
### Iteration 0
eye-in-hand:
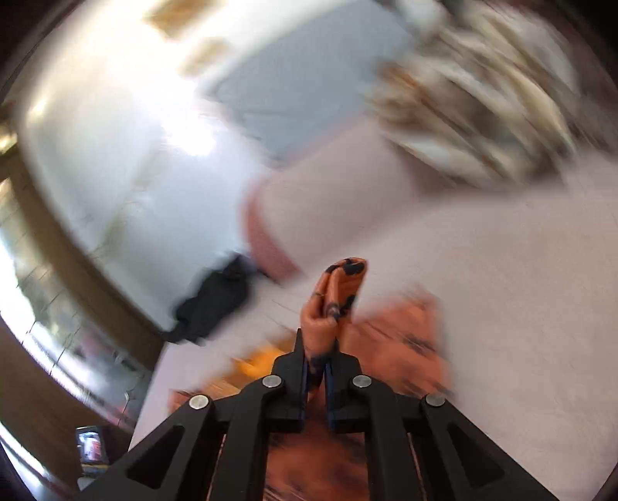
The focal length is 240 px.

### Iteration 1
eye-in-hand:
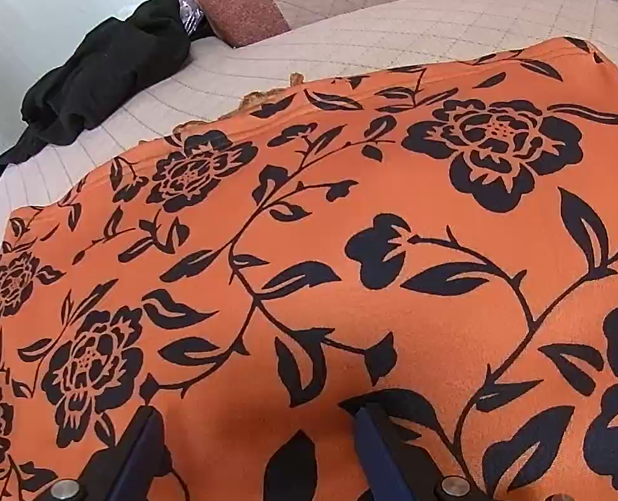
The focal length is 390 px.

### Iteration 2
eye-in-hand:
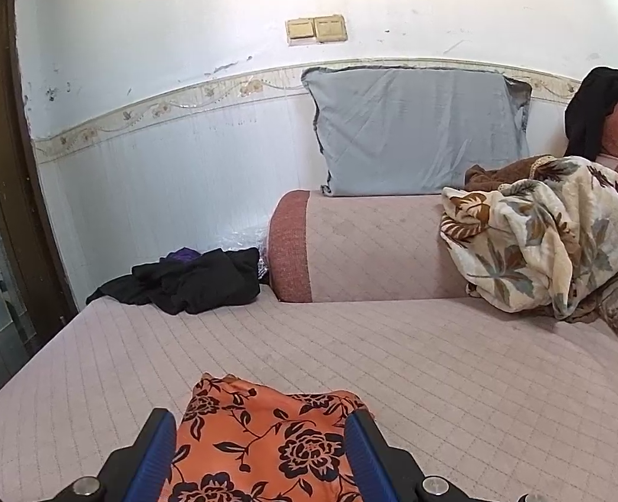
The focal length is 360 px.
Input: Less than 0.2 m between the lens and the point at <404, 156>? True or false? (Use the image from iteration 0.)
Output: false
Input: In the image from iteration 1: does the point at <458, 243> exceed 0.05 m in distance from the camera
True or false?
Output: true
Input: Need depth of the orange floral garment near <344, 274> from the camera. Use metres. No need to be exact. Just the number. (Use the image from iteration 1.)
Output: 0.13
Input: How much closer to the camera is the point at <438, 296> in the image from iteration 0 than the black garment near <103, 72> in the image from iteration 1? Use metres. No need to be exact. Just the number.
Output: 0.20
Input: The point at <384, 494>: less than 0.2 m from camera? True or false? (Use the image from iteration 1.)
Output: true
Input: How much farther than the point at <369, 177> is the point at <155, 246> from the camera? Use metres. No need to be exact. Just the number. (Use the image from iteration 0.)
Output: 0.45
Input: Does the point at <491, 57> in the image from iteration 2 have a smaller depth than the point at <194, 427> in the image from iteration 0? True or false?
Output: false
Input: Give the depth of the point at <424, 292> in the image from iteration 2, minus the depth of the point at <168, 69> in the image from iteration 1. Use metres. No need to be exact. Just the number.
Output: 0.37
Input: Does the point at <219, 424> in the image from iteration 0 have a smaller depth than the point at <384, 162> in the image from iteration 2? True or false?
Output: true
